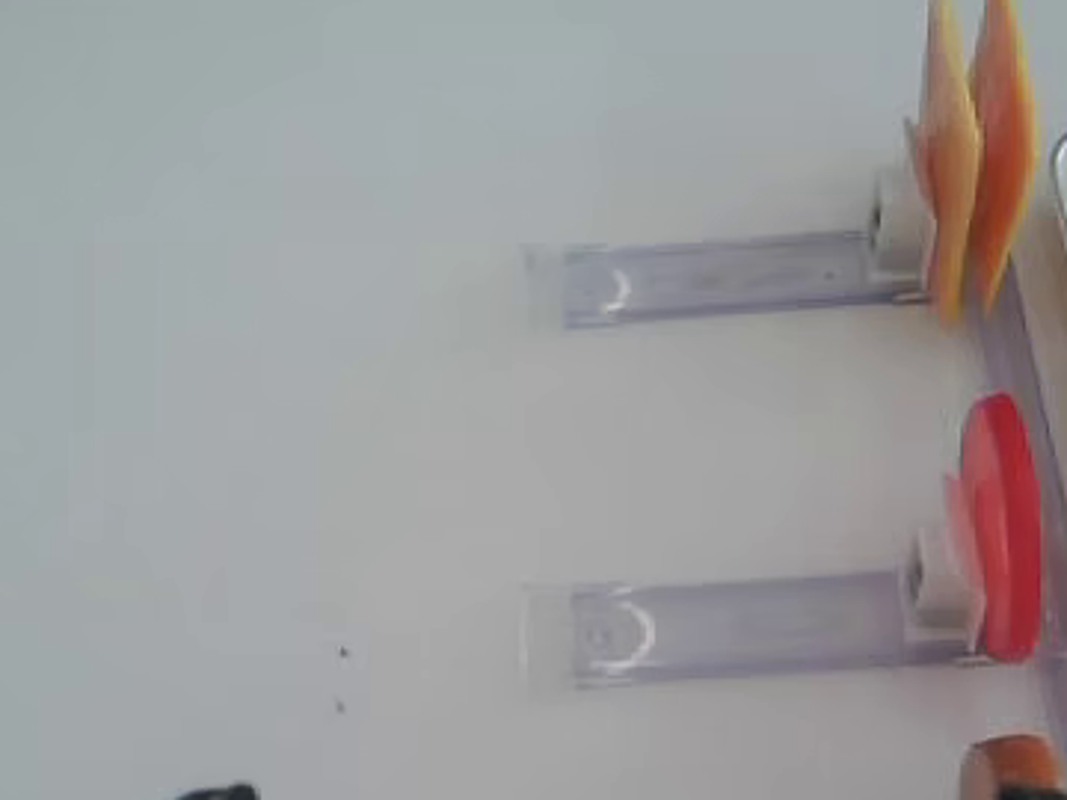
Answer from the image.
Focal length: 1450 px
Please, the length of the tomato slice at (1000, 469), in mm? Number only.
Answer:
77
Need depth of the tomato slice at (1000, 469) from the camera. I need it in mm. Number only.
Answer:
406
